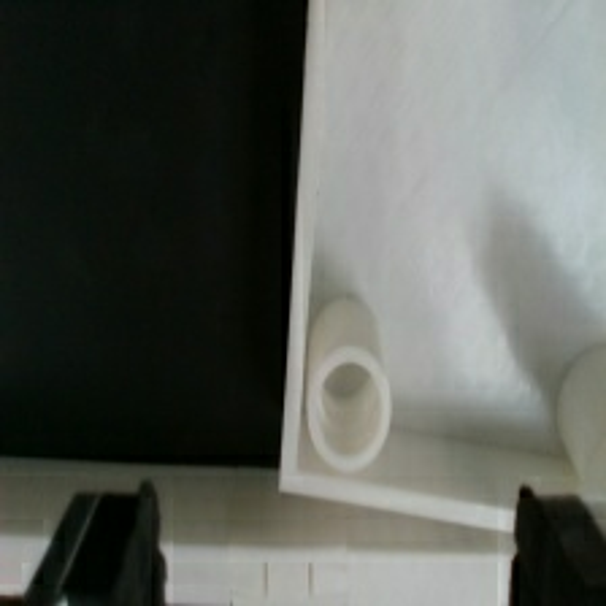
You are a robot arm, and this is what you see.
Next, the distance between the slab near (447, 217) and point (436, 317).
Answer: about 26 millimeters
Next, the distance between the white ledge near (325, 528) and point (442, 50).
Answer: about 124 millimeters
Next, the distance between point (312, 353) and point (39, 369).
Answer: about 129 millimeters
